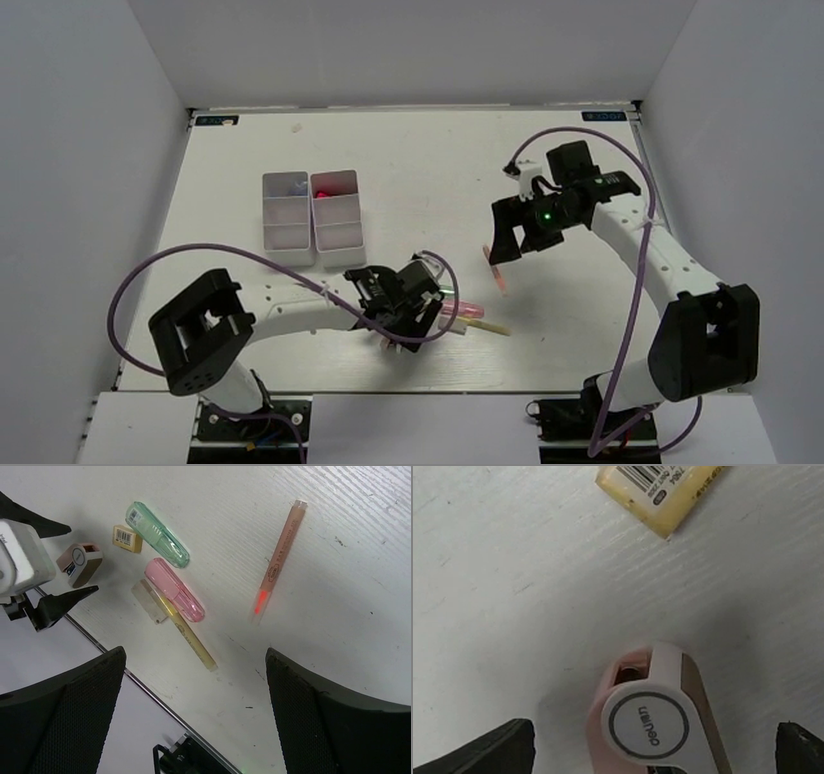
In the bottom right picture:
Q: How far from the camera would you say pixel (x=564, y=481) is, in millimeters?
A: ~134 mm
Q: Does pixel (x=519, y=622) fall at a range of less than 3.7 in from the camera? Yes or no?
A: no
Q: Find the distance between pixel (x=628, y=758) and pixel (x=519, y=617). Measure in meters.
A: ~0.052 m
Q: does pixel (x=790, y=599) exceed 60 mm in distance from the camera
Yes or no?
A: yes
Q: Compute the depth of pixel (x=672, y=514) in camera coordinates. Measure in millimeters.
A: ~121 mm
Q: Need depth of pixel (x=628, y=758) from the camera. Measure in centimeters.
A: ~13.1 cm
